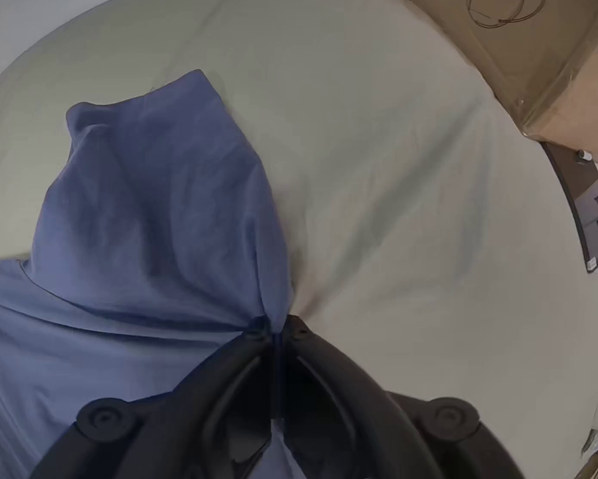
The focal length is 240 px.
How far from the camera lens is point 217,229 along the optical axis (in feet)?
0.41

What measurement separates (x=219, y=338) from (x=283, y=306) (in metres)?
0.04

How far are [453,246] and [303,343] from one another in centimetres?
11.0

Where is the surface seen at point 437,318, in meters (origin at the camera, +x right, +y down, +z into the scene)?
(0.078, 0.045, 0.120)

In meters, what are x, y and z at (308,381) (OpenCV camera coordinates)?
(0.004, 0.048, 0.074)

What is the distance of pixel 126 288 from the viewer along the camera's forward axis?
10.8 centimetres

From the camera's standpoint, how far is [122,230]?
0.381ft

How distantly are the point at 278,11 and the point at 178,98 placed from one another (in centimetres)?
18.8

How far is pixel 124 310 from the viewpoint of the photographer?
109 mm

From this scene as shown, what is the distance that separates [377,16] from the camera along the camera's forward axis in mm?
215

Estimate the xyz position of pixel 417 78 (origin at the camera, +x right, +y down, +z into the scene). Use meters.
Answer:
(0.114, -0.145, 0.176)

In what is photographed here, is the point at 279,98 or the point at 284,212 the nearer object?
the point at 284,212

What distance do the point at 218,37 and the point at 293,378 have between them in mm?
283

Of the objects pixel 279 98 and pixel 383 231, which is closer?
pixel 383 231

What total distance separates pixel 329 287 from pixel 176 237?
87 mm

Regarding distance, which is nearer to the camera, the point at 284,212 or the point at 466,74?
the point at 284,212

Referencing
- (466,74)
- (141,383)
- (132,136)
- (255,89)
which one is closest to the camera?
(141,383)

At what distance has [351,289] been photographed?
0.12 m

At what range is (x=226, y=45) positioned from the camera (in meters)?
0.17

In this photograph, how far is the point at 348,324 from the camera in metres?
0.12

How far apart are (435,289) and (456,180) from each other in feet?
0.26

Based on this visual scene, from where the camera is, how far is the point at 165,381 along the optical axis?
0.10m

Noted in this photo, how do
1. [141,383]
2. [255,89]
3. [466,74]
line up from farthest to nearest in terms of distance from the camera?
[466,74] → [255,89] → [141,383]
